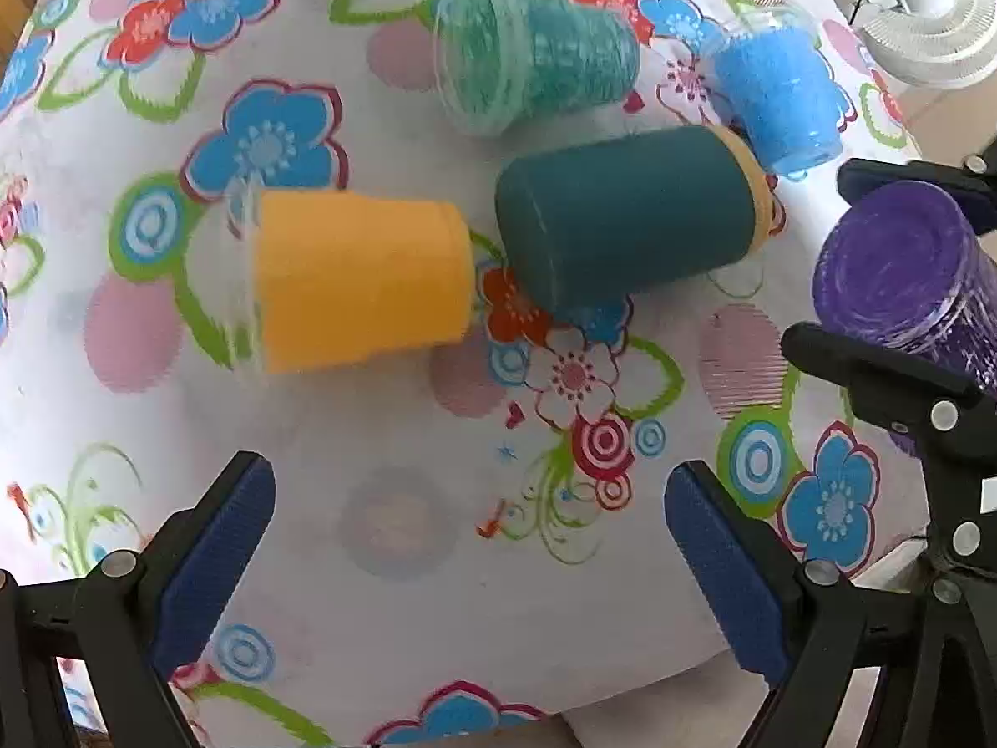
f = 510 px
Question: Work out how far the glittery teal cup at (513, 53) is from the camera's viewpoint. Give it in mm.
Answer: Approximately 183 mm.

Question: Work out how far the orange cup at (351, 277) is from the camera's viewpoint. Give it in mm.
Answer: Approximately 154 mm.

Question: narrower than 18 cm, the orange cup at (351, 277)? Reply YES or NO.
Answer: YES

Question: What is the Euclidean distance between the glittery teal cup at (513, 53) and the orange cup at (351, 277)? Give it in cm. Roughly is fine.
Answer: 11 cm or so.

